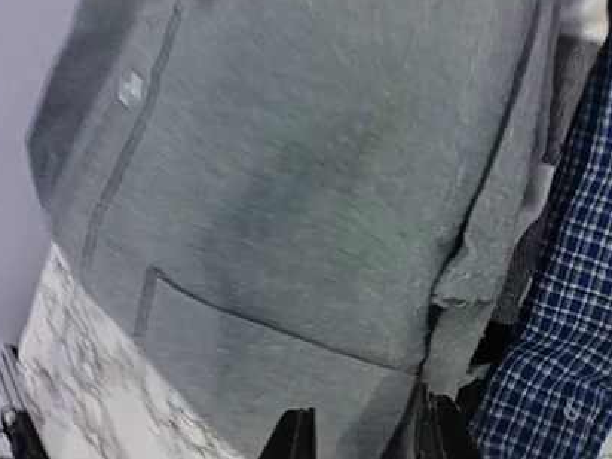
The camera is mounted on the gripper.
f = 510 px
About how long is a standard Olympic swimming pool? A standard Olympic swimming pool is 50 metres long.
gripper cam: up or down to line up with the grey shirt at [317, 103]? Up.
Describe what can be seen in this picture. A large piece of grey fabric with a seam and a small pale button fills most of the view. Dark blue and white checked fabric is on the right, and a pale mottled surface shows at the lower left. Dark gripper tips reach in from the bottom edge.
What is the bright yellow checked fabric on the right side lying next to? It's dark blue and white, not yellow; it's beside the grey cloth.
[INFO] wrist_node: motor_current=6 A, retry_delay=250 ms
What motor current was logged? 6 A
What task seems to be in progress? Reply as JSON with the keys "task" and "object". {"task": "handling clothing", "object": "grey garment"}
